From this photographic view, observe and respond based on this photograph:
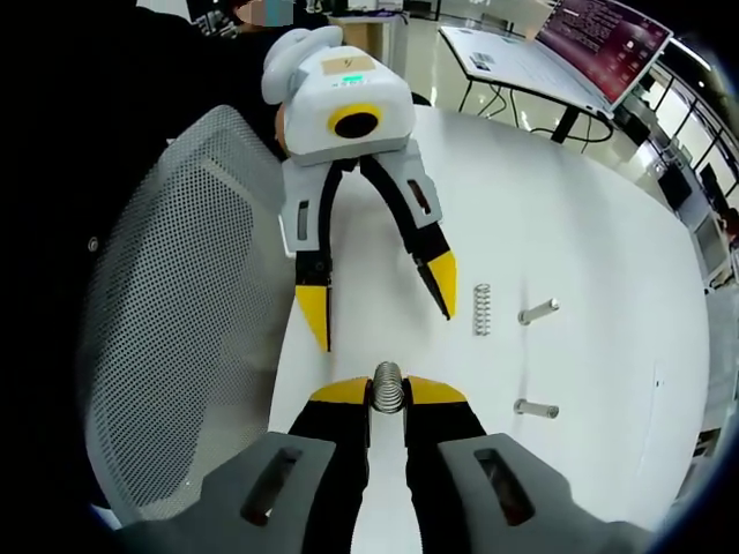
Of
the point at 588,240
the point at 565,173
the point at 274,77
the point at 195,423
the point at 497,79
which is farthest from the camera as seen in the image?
the point at 565,173

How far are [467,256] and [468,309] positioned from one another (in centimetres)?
6.0

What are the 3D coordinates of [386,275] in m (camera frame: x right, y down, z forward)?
(0.006, 0.003, 0.247)

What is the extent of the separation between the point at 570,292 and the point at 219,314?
1.287 ft

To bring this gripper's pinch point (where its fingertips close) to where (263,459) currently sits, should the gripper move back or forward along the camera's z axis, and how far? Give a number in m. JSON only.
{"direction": "back", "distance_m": 0.083}

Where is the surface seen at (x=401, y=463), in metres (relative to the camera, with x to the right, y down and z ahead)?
(0.019, 0.175, 0.173)

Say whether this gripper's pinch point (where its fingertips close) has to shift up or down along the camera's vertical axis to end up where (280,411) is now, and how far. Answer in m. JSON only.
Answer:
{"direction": "down", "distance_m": 0.071}

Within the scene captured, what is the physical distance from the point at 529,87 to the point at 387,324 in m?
0.353

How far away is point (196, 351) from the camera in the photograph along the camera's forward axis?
0.543ft

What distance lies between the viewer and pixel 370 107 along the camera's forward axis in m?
0.095

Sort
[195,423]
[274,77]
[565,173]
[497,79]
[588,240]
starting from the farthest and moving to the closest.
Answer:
[565,173]
[588,240]
[497,79]
[195,423]
[274,77]

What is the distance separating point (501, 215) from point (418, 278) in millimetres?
145

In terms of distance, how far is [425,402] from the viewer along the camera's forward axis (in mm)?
80

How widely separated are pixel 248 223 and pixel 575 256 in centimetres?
40.4

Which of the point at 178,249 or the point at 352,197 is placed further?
the point at 352,197

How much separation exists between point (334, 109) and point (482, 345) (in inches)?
8.93

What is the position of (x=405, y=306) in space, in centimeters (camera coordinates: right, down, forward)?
(2.5, 3.3, 23.4)

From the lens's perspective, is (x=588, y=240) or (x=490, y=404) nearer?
(x=490, y=404)

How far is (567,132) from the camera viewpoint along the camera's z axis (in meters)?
0.395

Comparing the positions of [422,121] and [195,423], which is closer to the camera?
[195,423]

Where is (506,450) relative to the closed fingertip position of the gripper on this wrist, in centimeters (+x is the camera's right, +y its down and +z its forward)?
(2.9, -1.5, -8.1)

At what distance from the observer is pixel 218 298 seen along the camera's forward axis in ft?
0.629

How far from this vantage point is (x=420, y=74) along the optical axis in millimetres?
1773

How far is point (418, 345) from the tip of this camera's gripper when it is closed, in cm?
9.9

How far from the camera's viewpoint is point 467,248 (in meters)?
0.260

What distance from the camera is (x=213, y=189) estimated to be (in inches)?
6.76

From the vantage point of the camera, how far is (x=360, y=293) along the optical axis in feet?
0.785
